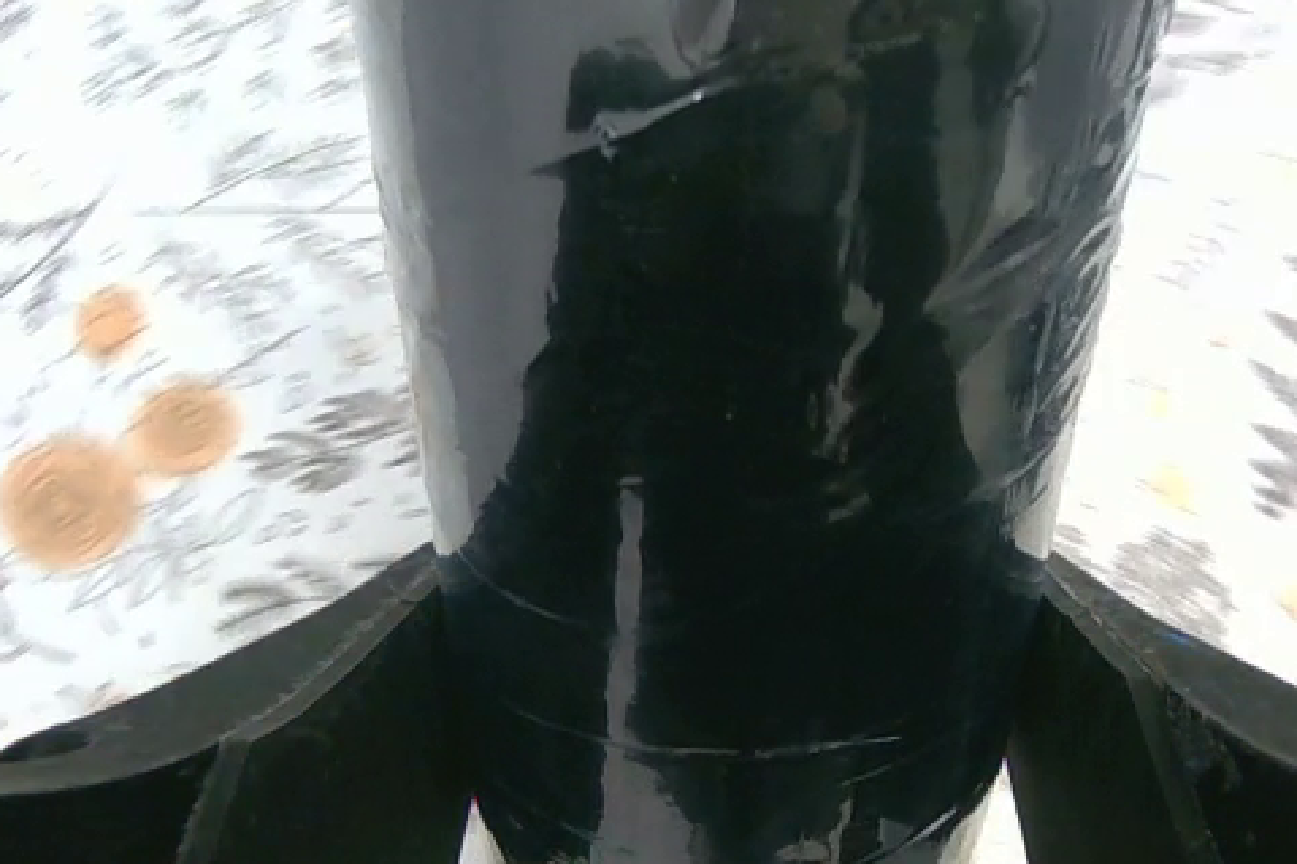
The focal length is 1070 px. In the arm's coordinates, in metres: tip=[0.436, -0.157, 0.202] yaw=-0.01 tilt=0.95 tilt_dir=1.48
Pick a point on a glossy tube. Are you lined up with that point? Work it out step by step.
Glossy tube: pixel (756, 58)
Going straight down, the gripper lands at: (746, 549)
Offset right in the picture: about -0.007 m
Offset up in the picture: about 0.034 m
Picture right, in the arm's axes = (cos(yaw), sin(yaw)) = (cos(-0.01), sin(-0.01)) = (1.000, -0.010)
Picture up, in the arm's axes = (-sin(yaw), cos(yaw)) = (0.010, 1.000)
Move = offset right * picture right + offset up * picture up = -0.007 * (1.000, -0.010) + 0.034 * (0.010, 1.000) = (-0.007, 0.034) m
New position = tip + move = (0.436, -0.157) + (-0.007, 0.034) = (0.429, -0.123) m
Distance to move = sqrt((-0.007)^2 + 0.034^2) = 0.035 m
Lined up (within 0.02 m)? 0.035 >= 0.02, so no
